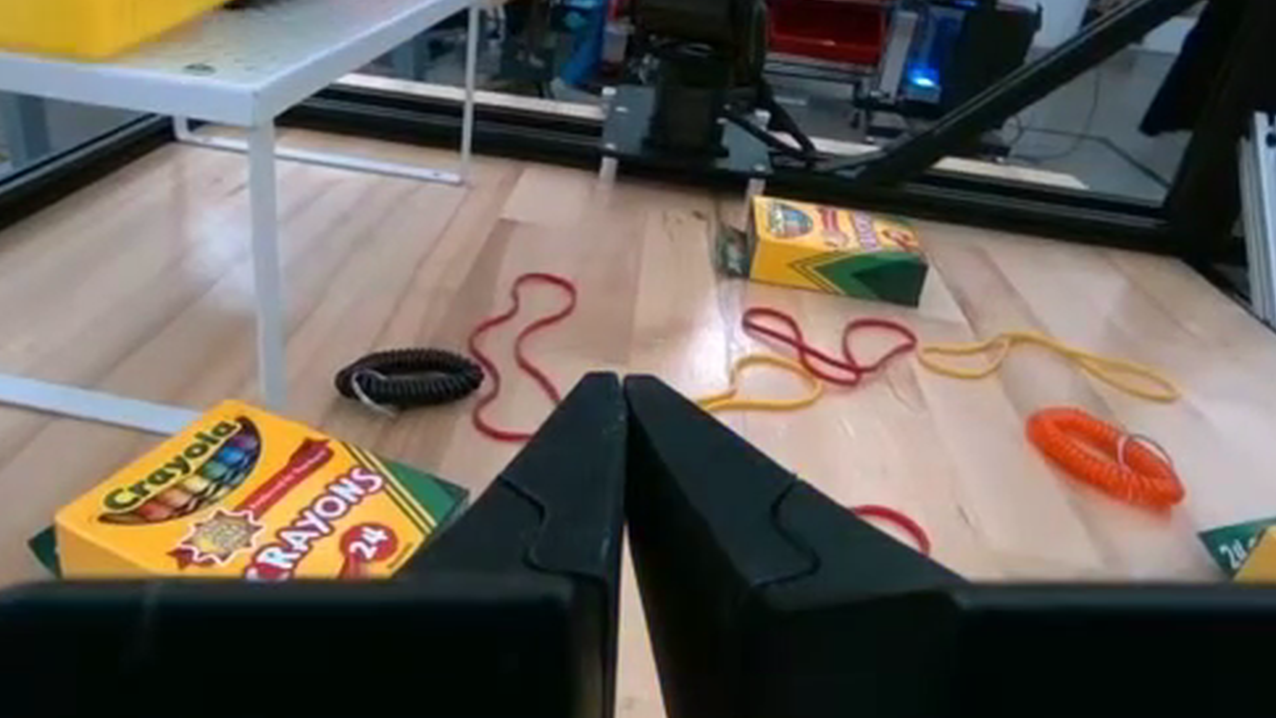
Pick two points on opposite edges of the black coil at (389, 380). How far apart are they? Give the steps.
Physical size ≈ 6.0 cm
Opposite edges: (335, 380), (482, 380)
Size in the image = 482 - 335 = 147 px
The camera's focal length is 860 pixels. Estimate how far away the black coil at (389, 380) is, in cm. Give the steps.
Depth = focal length * physical size / size in the image = 860 * 6.0 / 147 = 35.1 cm
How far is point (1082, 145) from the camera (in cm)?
358.9
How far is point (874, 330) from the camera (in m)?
0.452
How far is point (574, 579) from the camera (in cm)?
5.9
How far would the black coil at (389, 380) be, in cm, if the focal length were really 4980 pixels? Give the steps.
Depth = focal length * physical size / size in the image = 4980 * 6.0 / 147 = 203.3 cm
